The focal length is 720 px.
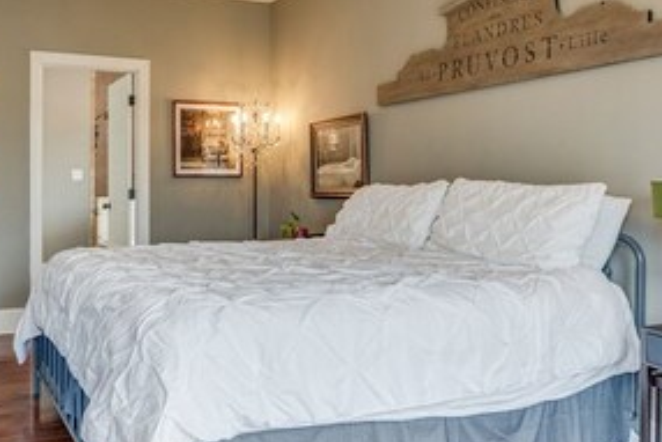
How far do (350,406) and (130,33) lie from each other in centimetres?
432

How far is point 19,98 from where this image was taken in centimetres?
518

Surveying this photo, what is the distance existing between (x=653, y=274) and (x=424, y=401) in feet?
4.82

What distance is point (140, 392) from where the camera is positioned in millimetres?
1979

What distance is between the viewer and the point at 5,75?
5.13m

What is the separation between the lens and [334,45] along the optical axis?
212 inches

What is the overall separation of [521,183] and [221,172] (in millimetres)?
3091

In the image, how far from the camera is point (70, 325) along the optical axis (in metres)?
2.66

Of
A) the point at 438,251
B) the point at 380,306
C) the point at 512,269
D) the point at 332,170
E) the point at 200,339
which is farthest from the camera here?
the point at 332,170

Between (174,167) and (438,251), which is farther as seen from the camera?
(174,167)

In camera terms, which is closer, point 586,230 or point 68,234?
point 586,230

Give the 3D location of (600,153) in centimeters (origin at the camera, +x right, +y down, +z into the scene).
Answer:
(121, -32, 351)

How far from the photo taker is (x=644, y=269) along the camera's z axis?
330cm

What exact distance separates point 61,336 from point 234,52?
3.88 meters

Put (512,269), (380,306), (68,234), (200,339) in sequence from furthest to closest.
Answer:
(68,234) → (512,269) → (380,306) → (200,339)

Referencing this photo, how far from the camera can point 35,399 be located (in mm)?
3458

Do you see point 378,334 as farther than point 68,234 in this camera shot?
No

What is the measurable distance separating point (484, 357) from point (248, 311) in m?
0.86

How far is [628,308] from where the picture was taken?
301cm

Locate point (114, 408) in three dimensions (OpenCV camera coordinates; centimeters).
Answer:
(-64, 54, 204)

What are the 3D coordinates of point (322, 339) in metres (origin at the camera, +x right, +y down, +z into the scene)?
(-0.04, 0.35, 2.20)

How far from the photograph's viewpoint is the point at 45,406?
11.6 ft

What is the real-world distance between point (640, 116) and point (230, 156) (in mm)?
3603
